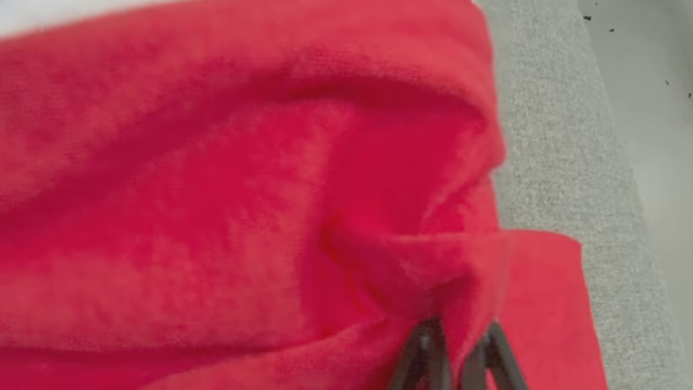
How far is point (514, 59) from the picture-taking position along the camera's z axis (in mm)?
248

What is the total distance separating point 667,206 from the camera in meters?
0.78

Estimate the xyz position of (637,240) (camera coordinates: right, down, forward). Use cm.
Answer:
(11.9, 1.8, 23.4)

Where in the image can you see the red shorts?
(15, 275)

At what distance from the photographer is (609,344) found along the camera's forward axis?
201 mm

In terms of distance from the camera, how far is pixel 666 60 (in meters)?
0.92

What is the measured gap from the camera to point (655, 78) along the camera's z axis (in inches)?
35.33

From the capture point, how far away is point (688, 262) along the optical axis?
74.5 cm

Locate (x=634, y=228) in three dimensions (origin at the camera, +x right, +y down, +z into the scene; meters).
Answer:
(0.119, 0.013, 0.237)

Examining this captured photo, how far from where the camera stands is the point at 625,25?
0.94 meters

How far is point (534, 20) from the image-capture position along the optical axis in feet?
0.88

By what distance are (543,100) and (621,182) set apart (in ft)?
0.16
